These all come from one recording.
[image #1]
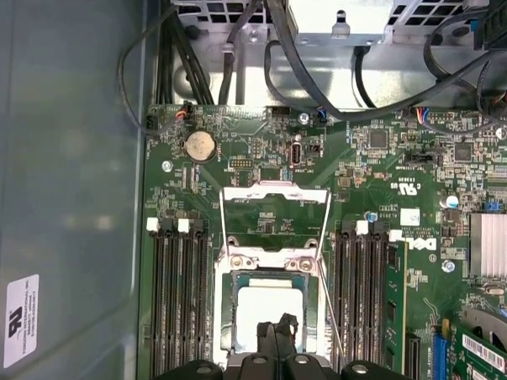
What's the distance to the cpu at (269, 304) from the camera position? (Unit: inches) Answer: 8.6 inches.
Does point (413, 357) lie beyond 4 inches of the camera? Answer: Yes.
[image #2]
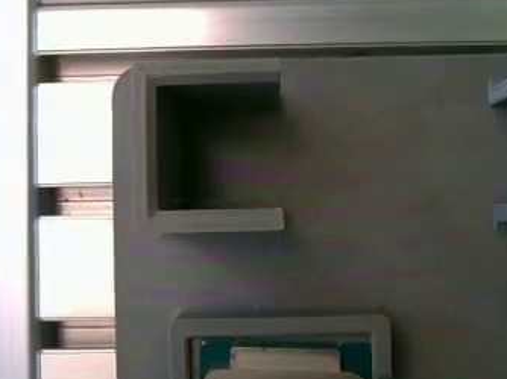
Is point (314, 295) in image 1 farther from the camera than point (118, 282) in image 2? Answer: Yes.
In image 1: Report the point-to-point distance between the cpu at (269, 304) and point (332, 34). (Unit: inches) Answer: 6.5 inches.
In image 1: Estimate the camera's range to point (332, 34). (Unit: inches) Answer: 6.1 inches.
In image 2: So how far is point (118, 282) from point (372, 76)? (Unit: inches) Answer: 3.7 inches.
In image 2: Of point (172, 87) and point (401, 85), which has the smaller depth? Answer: Point (172, 87).
